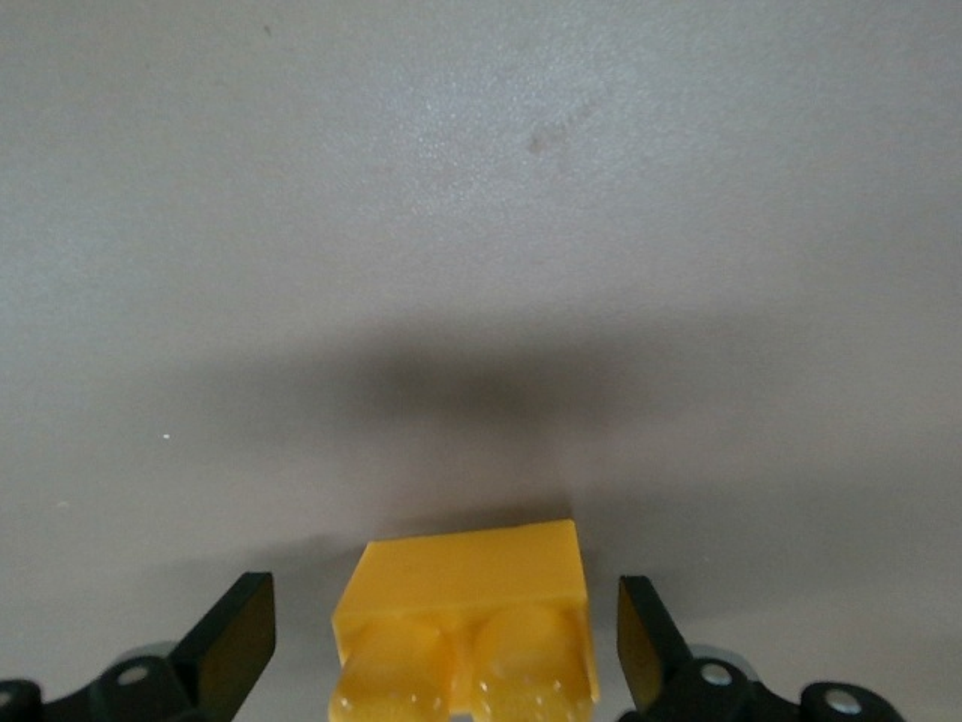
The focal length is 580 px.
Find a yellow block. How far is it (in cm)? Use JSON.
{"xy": [453, 623], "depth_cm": 13.6}
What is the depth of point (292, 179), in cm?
15.5
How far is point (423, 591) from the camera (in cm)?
14.4
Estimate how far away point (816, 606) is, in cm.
17.2
